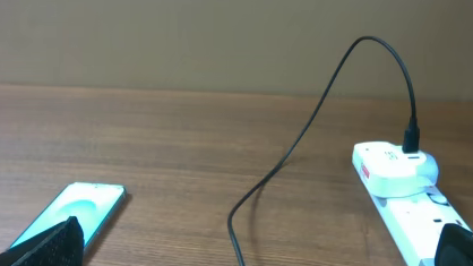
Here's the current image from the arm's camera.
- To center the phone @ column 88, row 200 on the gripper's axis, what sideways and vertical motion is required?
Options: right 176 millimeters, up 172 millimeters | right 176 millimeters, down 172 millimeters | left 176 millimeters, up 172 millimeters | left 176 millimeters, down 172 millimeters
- left 176 millimeters, down 172 millimeters
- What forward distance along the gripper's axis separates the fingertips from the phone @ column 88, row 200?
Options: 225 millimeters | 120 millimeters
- 225 millimeters
